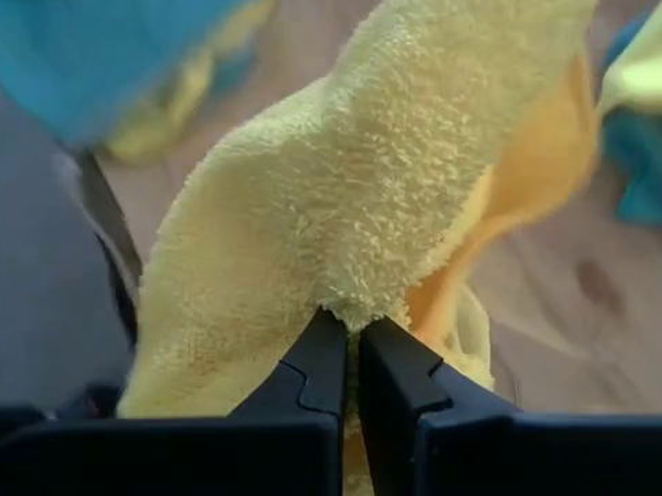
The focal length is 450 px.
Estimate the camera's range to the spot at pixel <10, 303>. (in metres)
1.065 metres
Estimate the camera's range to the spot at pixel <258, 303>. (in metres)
0.113 metres
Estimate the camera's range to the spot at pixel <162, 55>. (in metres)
0.298 metres
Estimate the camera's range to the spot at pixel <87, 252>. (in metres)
1.072 metres
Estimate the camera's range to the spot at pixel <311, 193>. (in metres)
0.108 metres
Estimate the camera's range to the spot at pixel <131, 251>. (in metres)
0.320 metres
